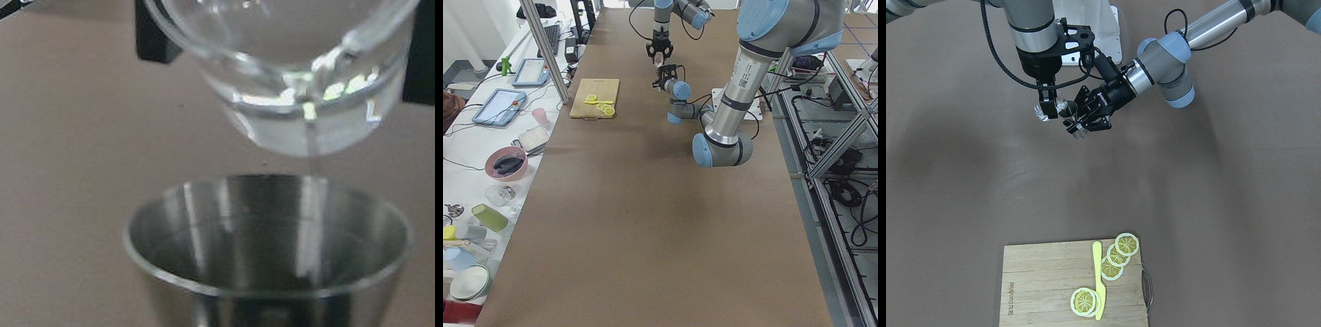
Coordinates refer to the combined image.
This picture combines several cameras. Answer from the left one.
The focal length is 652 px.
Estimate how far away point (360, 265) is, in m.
0.116
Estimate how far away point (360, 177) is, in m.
0.479
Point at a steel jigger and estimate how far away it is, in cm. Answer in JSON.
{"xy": [270, 308], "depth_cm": 9.6}
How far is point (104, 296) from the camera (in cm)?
38.8
